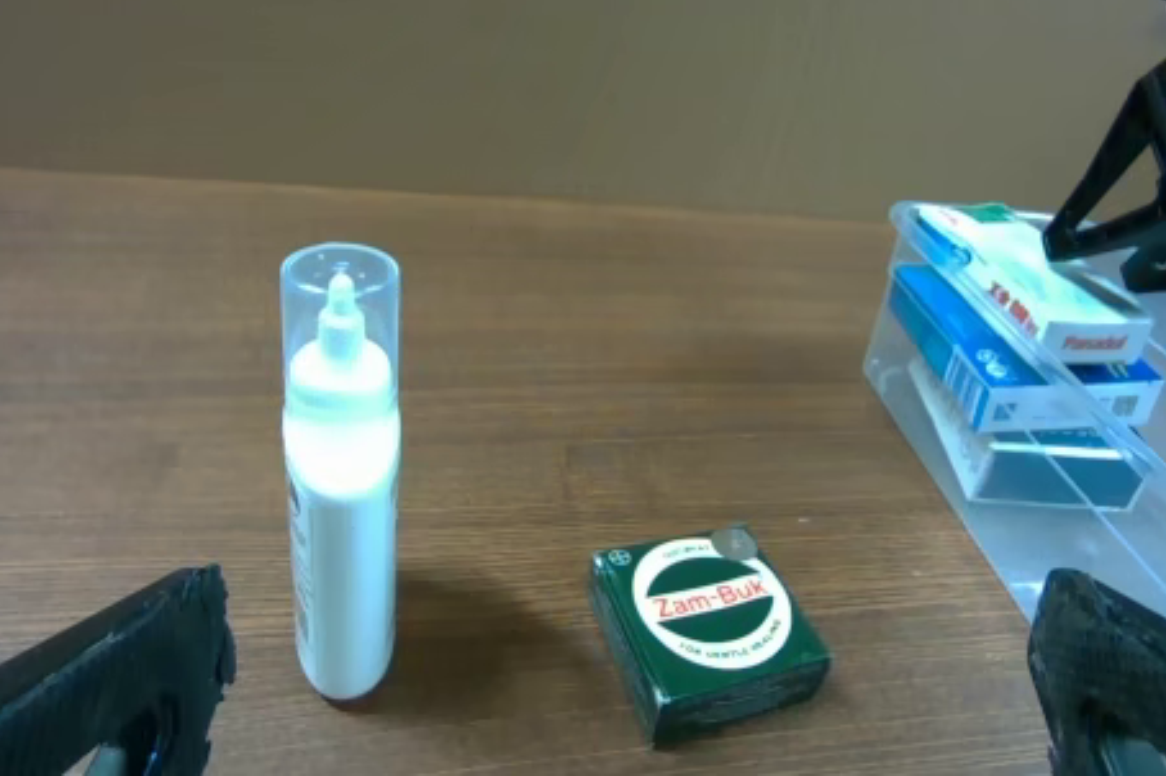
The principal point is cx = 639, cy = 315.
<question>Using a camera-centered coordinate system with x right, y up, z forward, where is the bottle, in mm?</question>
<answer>(-73, 10, 205)</answer>
